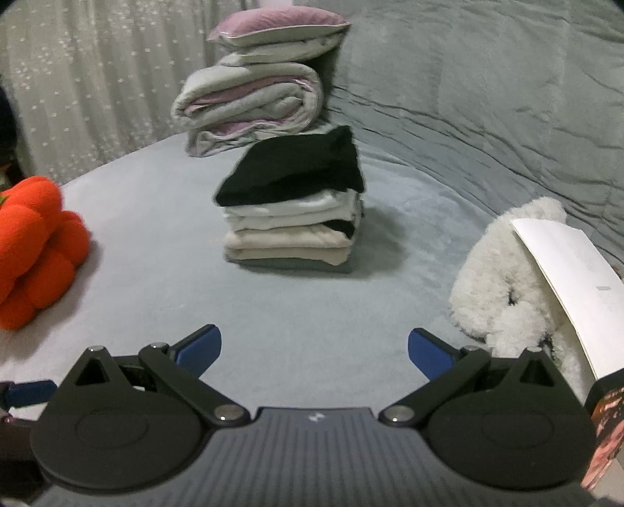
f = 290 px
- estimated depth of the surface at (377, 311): 348 mm
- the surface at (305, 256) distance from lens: 382 mm
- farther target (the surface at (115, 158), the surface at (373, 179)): the surface at (115, 158)
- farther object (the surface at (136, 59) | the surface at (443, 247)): the surface at (136, 59)
